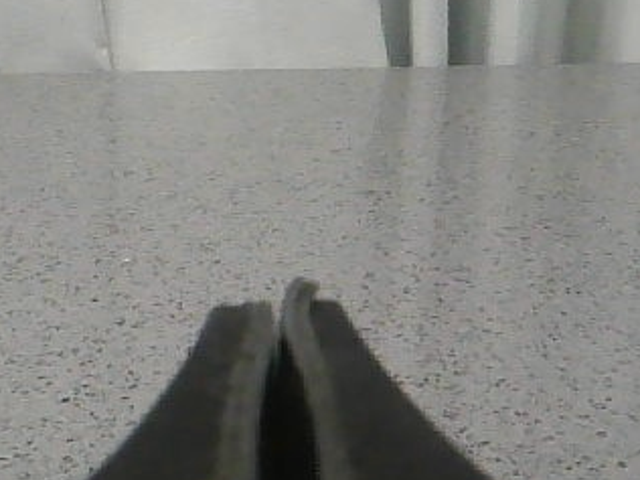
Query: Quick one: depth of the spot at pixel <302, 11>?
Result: Close to 67.3 cm.
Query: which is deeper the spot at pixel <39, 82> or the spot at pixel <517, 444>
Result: I think the spot at pixel <39, 82>.
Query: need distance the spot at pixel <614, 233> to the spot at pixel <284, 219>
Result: Around 14.1 cm.
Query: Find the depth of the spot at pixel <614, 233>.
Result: Maybe 43.0 cm.
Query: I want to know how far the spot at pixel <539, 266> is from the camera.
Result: Maybe 39.7 cm.
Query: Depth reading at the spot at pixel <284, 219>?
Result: Around 43.9 cm.
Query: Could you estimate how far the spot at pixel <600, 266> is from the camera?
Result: 40.0 cm.
